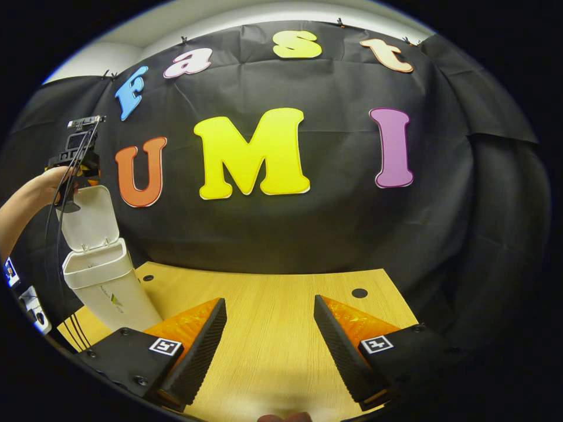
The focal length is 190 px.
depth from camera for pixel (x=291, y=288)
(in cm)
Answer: 60.4 centimeters
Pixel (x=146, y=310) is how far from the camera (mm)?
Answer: 322 millimeters
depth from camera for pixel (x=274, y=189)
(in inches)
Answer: 21.8 inches
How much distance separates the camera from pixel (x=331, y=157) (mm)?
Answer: 524 millimeters
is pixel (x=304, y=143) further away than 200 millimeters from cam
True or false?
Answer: true
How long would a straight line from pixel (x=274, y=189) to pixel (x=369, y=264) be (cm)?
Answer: 49.3 centimeters
